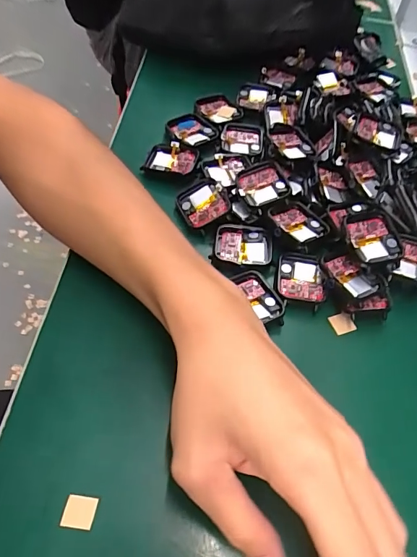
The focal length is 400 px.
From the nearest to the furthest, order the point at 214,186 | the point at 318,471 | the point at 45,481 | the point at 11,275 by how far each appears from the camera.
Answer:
the point at 318,471 → the point at 45,481 → the point at 214,186 → the point at 11,275

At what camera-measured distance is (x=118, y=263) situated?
10.14 inches

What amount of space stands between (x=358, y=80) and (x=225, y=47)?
14.0 cm

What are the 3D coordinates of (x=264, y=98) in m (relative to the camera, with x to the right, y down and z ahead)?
(0.057, -0.176, 0.435)

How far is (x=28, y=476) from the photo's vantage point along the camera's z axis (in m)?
0.229

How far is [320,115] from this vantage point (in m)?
0.388

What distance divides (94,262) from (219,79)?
30.8 centimetres

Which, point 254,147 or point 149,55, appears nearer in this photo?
point 254,147

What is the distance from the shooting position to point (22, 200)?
0.310 metres

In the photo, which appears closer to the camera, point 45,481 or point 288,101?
point 45,481

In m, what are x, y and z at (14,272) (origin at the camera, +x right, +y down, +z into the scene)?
(-0.567, -0.010, 1.218)

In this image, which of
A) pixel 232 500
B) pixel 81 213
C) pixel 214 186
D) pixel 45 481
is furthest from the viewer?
pixel 214 186

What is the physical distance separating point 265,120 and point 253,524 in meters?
0.341

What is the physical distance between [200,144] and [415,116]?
225mm

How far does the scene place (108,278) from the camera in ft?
0.909

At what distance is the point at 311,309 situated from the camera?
0.915 ft

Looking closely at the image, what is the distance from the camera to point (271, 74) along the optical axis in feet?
1.495

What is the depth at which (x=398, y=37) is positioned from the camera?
1.764ft

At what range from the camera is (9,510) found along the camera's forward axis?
8.81 inches

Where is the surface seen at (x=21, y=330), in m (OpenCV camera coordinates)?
(-0.505, 0.145, 1.100)

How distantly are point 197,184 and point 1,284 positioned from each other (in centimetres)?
103.3
